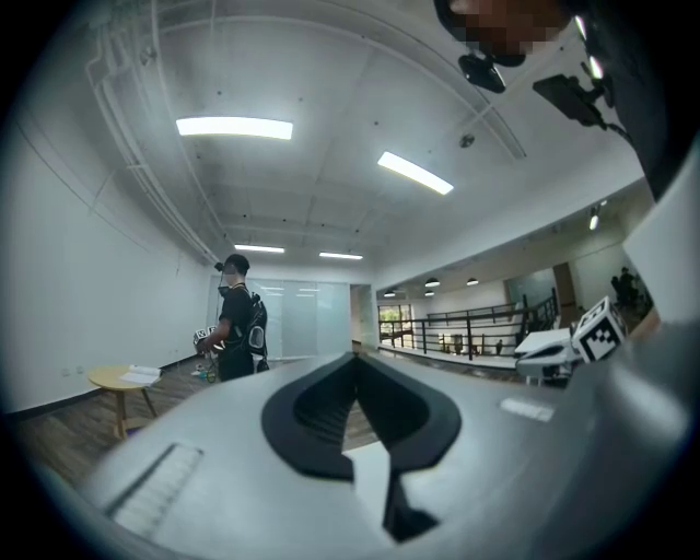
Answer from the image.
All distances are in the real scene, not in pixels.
Input: How far is point 474,373 from point 313,296?
Output: 4.21 m
Input: Do you think point 481,368 or point 416,314 is closer to the camera?
Output: Point 481,368
Input: Answer this for the image: point 467,174 closer to the camera than point 243,154? Yes or no?
Output: No
Input: From this vantage point, how far off is point 313,296?
Output: 4.74 m
Input: Find the depth of point 474,373.
Output: 2.10 m
